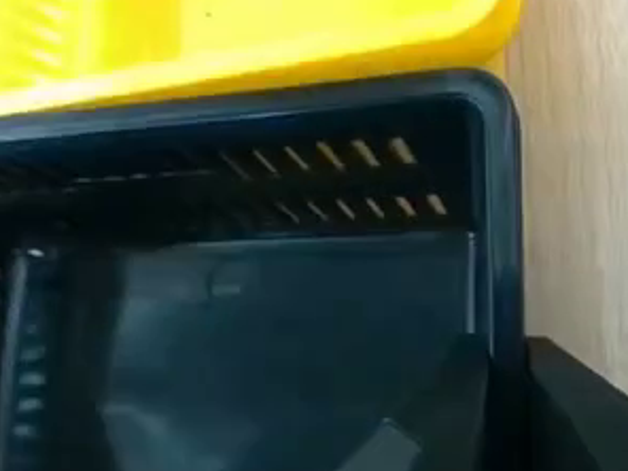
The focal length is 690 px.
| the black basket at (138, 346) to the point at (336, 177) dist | 0.08 metres |
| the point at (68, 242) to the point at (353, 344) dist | 0.08 metres |
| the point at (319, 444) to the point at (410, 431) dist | 0.09 metres |
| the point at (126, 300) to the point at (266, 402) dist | 0.05 metres |
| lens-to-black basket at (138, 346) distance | 0.18 metres |
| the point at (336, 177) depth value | 0.13 metres |
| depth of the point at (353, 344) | 0.16 metres |
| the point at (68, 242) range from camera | 0.19 metres |
